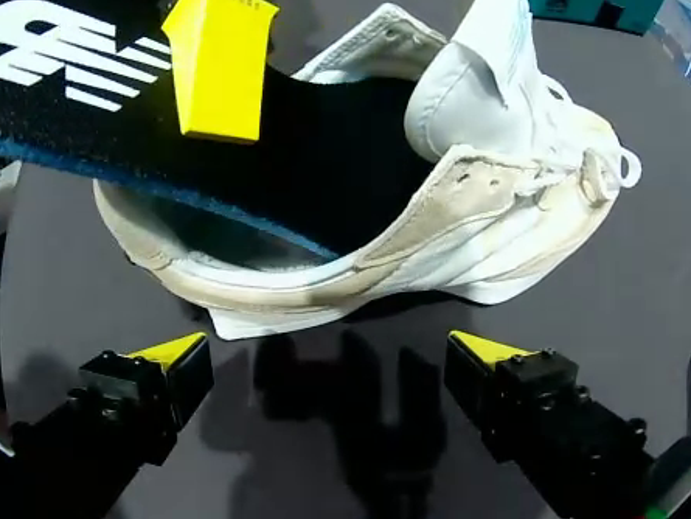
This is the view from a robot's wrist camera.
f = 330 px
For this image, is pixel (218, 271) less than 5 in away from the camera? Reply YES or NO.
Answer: YES
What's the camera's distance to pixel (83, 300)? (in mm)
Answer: 187 mm
